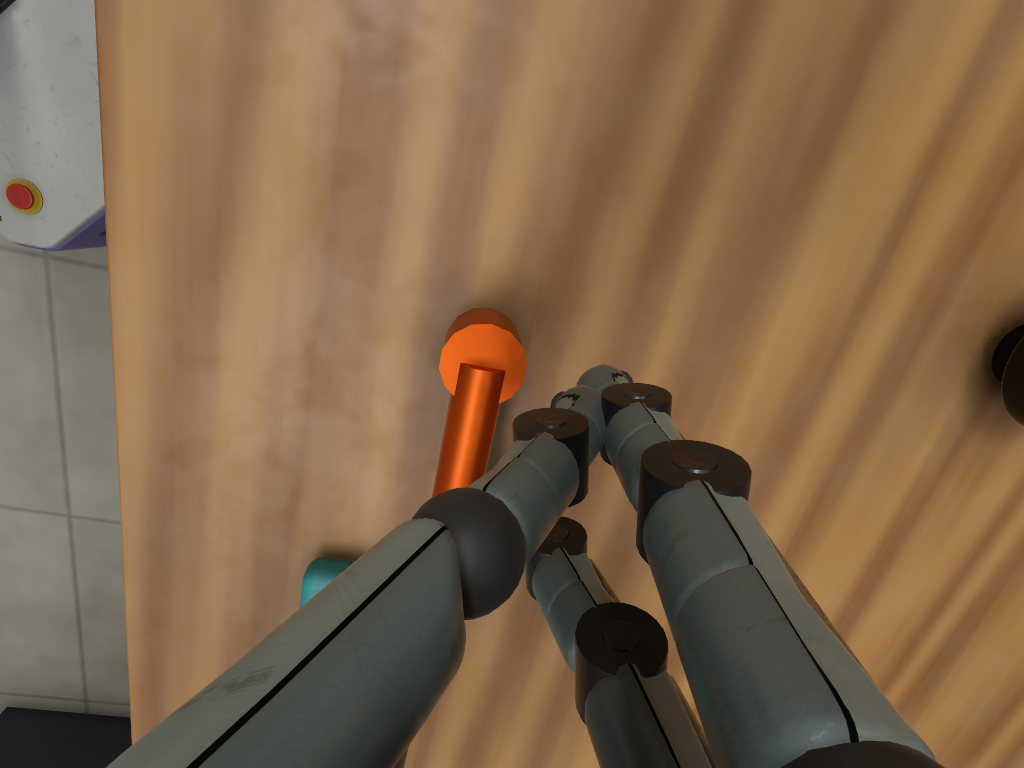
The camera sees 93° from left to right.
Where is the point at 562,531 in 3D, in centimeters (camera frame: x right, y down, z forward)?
(1.3, 3.8, 12.4)

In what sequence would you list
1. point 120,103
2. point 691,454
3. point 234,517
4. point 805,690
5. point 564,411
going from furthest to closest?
point 234,517
point 120,103
point 564,411
point 691,454
point 805,690

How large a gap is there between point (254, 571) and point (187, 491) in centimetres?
5.8

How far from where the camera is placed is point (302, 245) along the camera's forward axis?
21.6cm

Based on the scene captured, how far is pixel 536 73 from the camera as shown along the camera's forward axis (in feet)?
0.65

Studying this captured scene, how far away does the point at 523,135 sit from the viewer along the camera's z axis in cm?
20.6

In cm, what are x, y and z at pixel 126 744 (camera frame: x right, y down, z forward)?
(-102.3, 95.7, 128.5)

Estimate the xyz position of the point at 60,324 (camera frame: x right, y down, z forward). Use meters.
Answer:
(-0.917, -0.121, 0.983)

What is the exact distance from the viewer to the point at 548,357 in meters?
0.24

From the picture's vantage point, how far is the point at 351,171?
20.7cm

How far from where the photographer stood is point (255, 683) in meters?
0.04

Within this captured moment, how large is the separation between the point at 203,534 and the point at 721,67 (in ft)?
1.11

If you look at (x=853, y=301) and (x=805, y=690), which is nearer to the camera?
(x=805, y=690)

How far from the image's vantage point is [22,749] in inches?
48.31

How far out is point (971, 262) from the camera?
0.776 feet

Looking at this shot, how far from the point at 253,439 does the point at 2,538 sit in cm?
143.0

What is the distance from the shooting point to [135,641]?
0.930 feet

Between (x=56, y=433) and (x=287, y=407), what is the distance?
121.0 cm

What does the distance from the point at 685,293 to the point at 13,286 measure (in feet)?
4.25

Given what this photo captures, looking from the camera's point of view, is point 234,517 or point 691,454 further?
point 234,517

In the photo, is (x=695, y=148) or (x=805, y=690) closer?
(x=805, y=690)

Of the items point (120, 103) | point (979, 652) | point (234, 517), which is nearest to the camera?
point (120, 103)

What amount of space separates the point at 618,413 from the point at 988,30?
254mm
